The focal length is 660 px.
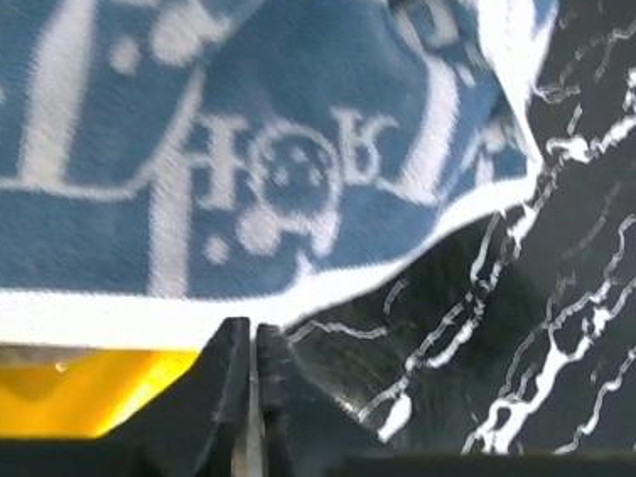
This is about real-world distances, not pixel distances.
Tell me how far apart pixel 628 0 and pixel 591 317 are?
0.453 feet

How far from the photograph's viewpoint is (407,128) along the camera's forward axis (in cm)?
18.0

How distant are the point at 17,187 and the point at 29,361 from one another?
0.281 feet

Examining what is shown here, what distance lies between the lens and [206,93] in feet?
0.535

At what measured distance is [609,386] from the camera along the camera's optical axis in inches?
12.73

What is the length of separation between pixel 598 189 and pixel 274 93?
0.614ft

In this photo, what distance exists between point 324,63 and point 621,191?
0.190 metres

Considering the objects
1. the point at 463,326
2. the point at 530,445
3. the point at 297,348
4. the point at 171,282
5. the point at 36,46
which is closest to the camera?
the point at 36,46

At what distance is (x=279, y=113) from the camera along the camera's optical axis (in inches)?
6.77

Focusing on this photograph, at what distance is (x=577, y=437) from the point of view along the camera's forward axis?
0.323 meters

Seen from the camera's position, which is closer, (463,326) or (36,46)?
(36,46)

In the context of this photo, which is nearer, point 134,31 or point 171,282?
point 134,31

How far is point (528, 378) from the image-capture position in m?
0.306

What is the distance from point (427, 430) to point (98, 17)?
0.223 m

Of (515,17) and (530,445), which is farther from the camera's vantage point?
(530,445)

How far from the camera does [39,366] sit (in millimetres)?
216

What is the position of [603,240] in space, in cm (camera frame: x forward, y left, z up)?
(30.6, -12.7, -0.1)

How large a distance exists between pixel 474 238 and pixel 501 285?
0.086ft

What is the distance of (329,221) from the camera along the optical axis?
7.37 inches

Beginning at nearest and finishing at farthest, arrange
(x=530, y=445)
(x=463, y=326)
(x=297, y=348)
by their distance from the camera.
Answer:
1. (x=297, y=348)
2. (x=463, y=326)
3. (x=530, y=445)

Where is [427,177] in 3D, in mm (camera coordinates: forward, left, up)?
(187, -30, 17)

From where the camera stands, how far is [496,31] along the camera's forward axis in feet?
0.581

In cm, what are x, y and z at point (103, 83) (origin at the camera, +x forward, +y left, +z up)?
(14.8, 4.9, 3.6)
